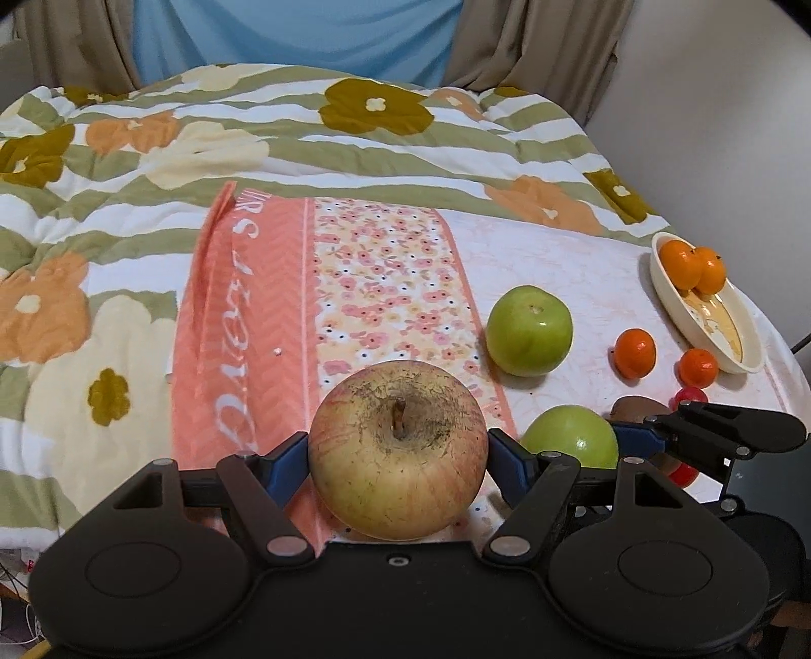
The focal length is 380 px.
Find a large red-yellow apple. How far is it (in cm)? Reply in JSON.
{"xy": [398, 448], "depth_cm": 12.6}
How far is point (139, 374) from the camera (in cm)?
37.3
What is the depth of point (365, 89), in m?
0.770
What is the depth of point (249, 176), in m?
0.586
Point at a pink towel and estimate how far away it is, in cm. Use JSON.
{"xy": [243, 324], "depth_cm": 19.4}
